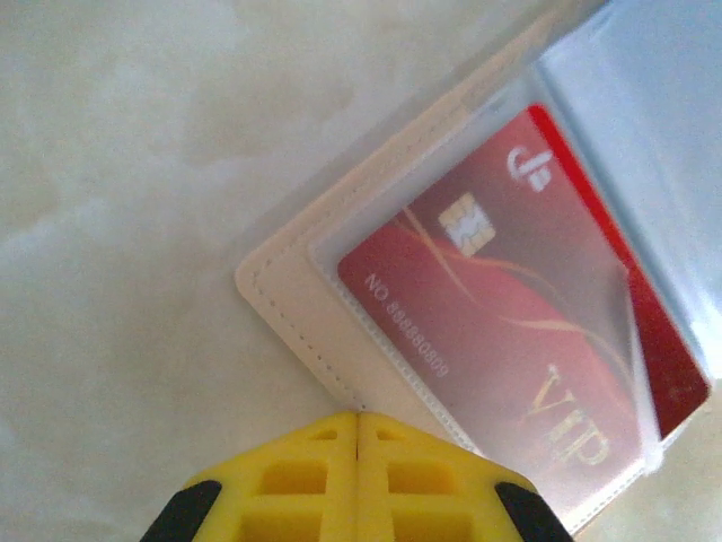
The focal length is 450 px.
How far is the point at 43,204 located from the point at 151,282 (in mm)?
23

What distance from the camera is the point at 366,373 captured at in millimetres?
97

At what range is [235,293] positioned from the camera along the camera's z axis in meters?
0.089

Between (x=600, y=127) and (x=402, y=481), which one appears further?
(x=600, y=127)

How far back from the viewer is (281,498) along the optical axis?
0.061 m

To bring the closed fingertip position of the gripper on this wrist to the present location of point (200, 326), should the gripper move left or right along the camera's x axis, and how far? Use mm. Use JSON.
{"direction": "left", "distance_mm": 31}

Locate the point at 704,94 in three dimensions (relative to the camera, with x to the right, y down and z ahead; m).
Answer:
(0.079, -0.041, 0.099)

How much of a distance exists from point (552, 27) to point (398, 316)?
0.072 metres

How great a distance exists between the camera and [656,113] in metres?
0.097

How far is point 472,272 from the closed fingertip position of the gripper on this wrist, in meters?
0.042

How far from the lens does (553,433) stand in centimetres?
10.5

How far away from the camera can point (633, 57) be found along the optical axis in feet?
0.311

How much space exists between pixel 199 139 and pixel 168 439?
0.060 meters

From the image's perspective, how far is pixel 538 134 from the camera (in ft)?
0.308

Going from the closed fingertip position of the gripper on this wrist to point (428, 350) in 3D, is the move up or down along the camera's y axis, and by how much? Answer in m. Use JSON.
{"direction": "up", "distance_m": 0.018}

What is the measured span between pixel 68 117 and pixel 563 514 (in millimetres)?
138

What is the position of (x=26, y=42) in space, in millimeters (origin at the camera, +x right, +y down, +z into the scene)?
(-56, -39, 75)

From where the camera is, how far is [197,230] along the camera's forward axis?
0.280 ft

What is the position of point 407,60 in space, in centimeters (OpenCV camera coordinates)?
(1.1, -4.4, 9.0)

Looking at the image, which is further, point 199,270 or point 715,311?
point 715,311

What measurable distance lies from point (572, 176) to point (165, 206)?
0.276 feet

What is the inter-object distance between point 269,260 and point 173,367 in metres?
0.028

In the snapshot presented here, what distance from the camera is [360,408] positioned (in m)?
0.098

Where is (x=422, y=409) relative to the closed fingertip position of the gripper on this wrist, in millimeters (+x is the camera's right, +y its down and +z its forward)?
(15, -4, 7)
